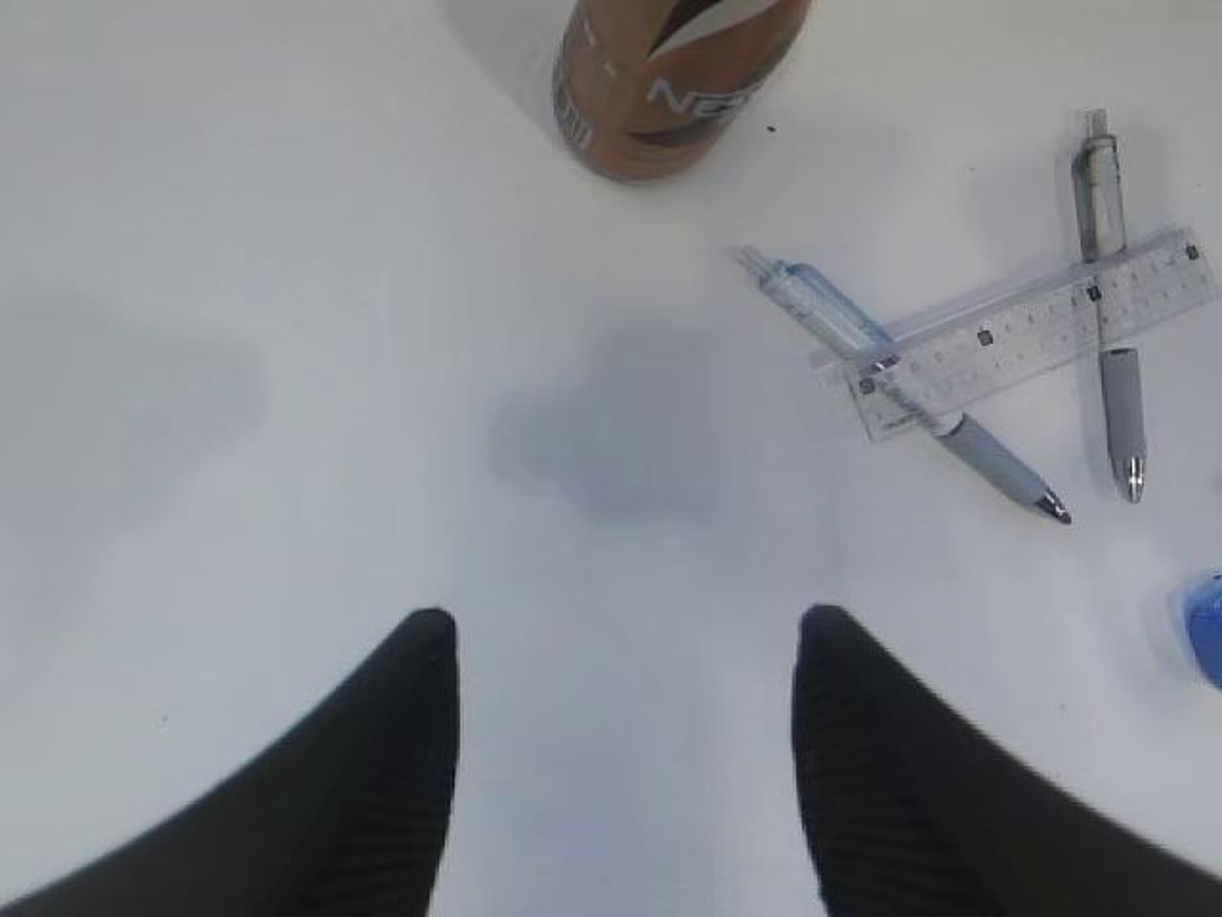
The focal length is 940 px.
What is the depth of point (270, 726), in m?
0.265
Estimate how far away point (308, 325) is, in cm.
28.4
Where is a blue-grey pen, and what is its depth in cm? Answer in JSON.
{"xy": [812, 300], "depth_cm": 31.7}
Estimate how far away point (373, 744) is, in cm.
8.5
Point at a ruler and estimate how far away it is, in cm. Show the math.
Pixel: (978, 352)
Endpoints: (1011, 292), (1045, 371)
Size in the image = √((1045 - 1011)² + (371 - 292)²) = 86 px
Physical size ≈ 3.1 cm
Distance = focal length · physical size / size in the image = 940 · 3.1 / 86 = 33.9 cm
